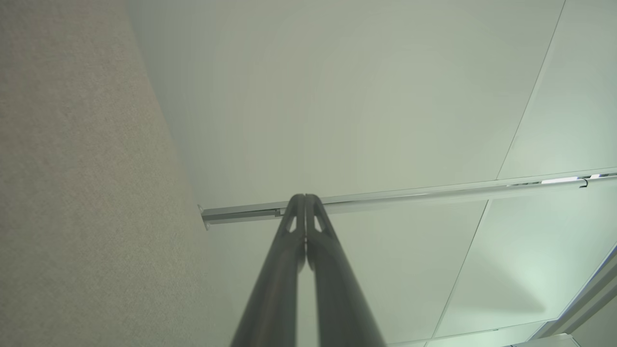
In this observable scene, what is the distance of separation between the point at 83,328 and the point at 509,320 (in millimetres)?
1805

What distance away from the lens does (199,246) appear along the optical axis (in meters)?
0.42

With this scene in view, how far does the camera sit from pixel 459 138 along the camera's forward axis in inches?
25.74

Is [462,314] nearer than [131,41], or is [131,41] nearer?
[131,41]

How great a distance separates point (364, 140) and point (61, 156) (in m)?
0.61

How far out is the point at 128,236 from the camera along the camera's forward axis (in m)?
0.24

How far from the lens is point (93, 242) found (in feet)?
0.63

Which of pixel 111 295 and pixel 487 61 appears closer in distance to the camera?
pixel 111 295

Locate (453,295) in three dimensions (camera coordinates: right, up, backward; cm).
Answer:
(67.6, -52.7, -108.2)

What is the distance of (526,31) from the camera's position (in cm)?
50.3

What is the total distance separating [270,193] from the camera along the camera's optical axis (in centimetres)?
76.0

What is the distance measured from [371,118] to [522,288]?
118.7 centimetres

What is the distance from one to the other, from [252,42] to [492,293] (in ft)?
4.71

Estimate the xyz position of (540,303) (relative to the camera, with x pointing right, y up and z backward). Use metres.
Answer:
(1.226, -0.637, -1.178)

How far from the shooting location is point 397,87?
0.58m

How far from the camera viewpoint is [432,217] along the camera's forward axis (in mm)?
818

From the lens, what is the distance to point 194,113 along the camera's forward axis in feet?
1.99

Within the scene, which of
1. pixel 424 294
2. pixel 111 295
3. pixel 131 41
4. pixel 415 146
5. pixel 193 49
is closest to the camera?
pixel 111 295

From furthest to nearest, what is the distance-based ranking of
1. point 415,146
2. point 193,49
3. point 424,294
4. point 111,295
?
point 424,294
point 415,146
point 193,49
point 111,295

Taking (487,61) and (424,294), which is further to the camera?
(424,294)

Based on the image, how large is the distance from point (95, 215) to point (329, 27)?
1.847ft

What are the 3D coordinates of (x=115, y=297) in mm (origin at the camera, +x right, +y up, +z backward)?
(-180, -106, -209)

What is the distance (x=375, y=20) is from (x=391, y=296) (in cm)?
105.8
